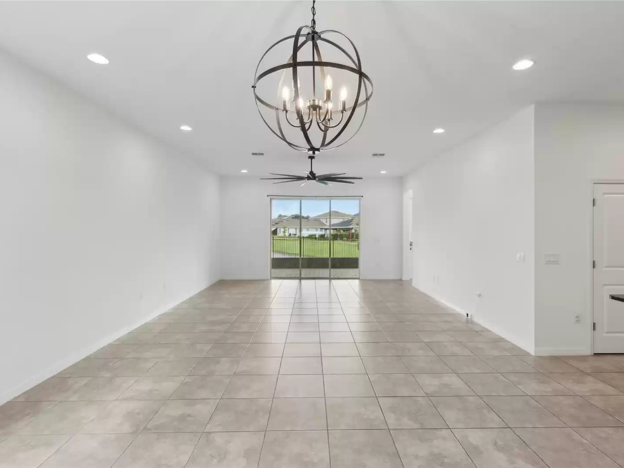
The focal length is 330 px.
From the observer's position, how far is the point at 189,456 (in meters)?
2.12

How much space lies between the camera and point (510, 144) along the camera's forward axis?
4.17 m

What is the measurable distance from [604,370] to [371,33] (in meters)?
3.99

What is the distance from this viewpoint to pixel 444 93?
3.45 meters

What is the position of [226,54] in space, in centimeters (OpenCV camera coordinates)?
(-71, -150, 275)

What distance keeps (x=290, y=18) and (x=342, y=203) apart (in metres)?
7.26

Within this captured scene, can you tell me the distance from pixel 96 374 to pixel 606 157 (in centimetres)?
603

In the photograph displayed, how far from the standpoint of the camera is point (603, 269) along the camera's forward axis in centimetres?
373

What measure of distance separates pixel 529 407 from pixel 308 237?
24.2ft

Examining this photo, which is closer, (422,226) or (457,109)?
(457,109)

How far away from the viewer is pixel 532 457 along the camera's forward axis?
6.74 feet

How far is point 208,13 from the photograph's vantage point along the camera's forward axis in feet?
7.33

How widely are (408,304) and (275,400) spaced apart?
4.05 m

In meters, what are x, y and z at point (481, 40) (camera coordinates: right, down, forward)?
(1.30, -1.49, 2.48)

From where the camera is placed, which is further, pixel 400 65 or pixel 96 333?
pixel 96 333

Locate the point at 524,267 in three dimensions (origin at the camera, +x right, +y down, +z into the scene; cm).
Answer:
(259, 41, 392)

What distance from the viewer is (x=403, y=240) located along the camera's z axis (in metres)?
9.23

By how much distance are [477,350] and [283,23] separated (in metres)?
3.95

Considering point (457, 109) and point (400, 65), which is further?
point (457, 109)

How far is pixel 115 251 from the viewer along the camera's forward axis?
4.27m

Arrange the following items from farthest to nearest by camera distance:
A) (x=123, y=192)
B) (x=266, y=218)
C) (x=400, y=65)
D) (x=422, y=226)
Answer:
(x=266, y=218)
(x=422, y=226)
(x=123, y=192)
(x=400, y=65)

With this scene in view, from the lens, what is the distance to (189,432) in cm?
237

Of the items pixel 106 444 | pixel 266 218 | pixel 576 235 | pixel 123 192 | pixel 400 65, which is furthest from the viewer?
pixel 266 218
